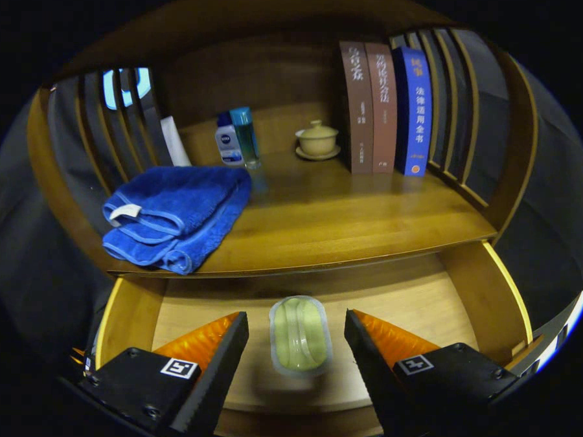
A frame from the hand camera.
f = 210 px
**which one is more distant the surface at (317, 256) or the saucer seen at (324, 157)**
Seen from the camera, of the surface at (317, 256) and the saucer seen at (324, 157) the further one is the saucer seen at (324, 157).

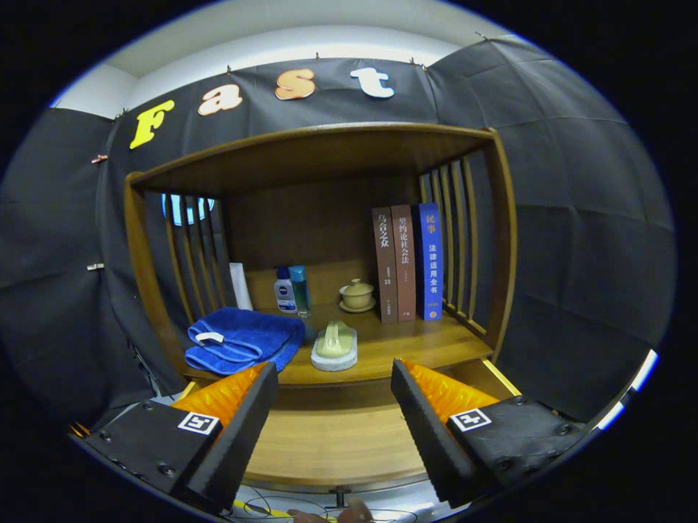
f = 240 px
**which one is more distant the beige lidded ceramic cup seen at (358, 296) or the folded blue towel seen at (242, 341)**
Seen from the camera, of the beige lidded ceramic cup seen at (358, 296) and the folded blue towel seen at (242, 341) the further one is the beige lidded ceramic cup.

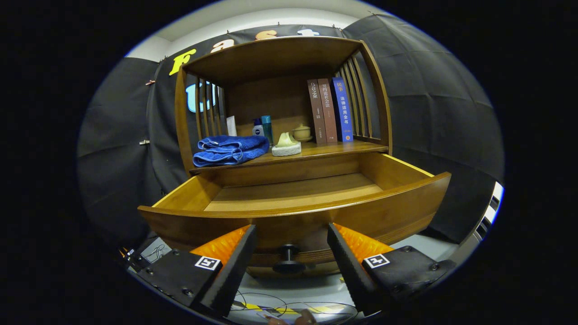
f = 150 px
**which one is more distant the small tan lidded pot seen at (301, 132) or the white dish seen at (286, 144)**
Seen from the camera, of the small tan lidded pot seen at (301, 132) and the white dish seen at (286, 144) the further one is the small tan lidded pot.

